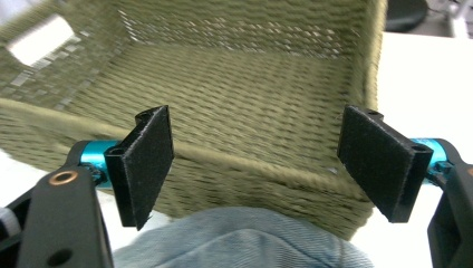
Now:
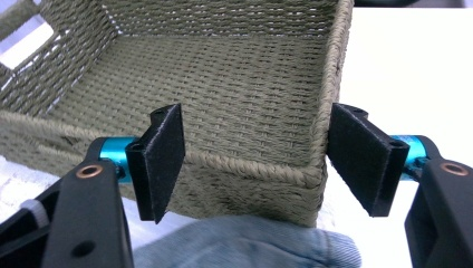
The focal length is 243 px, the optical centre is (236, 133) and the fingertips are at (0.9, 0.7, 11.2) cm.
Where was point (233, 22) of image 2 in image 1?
[251, 38]
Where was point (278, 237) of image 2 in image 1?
[289, 233]
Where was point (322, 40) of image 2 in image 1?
[338, 62]
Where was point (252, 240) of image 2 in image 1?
[263, 232]
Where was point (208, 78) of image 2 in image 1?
[223, 89]
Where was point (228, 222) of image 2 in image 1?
[239, 213]
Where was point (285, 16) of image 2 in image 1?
[302, 36]
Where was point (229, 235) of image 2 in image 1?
[239, 225]
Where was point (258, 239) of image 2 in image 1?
[268, 232]
